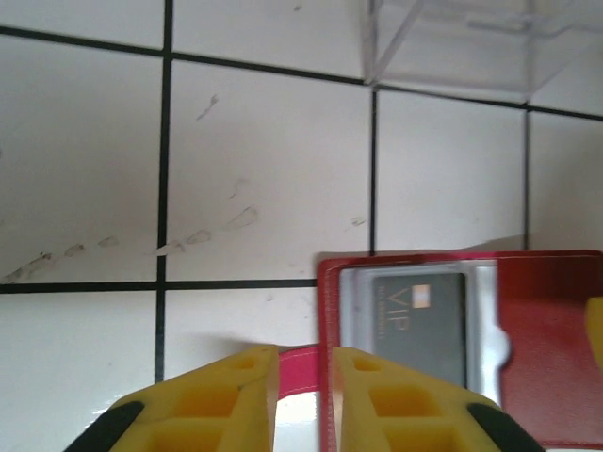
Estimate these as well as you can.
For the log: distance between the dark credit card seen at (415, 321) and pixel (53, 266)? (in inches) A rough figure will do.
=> 6 in
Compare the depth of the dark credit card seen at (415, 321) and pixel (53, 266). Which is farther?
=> the dark credit card seen at (415, 321)
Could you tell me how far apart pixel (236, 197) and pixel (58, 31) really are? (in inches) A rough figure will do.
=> 4 in
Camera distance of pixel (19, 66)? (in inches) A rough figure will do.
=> 6 in
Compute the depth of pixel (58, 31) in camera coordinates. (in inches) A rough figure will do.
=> 6 in
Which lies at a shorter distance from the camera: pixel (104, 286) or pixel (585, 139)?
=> pixel (104, 286)
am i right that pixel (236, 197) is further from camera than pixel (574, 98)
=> no
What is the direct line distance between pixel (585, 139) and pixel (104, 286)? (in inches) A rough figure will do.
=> 11 in
